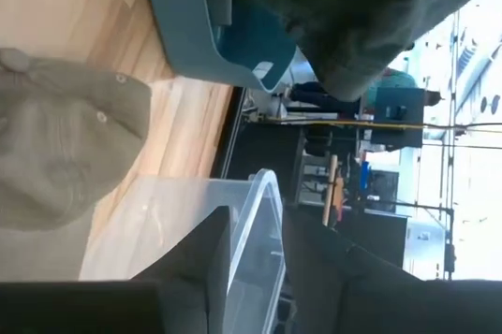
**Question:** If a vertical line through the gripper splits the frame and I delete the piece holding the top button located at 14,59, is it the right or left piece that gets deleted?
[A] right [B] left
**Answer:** B

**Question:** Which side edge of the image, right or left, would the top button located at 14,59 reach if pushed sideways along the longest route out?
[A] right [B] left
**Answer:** A

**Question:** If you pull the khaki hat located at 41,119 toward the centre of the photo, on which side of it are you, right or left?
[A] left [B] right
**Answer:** B

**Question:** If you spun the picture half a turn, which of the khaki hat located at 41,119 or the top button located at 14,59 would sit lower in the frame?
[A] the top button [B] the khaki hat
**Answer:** A

